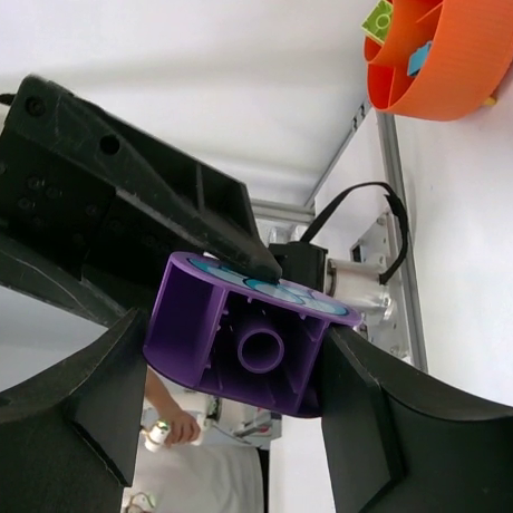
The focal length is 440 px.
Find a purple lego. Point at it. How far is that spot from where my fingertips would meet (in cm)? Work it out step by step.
Where the fingertips would meet: pixel (232, 314), depth ~ 14.9 cm
Purple lego: pixel (236, 337), depth ~ 12.4 cm
Forward = object depth - fingertip depth = 12.4 - 14.9 = -2.5 cm
Right of the fingertips ~ 0.2 cm
Down from the fingertips ~ 0.3 cm
Distance = sqrt(forward**2 + right**2 + down**2) = sqrt((-2.5)**2 + 0.2**2 + 0.3**2) = 2.5 cm
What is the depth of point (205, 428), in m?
1.131
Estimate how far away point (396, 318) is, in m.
0.530
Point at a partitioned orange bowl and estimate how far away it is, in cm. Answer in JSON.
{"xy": [474, 27], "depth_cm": 36.7}
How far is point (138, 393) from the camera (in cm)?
11.6
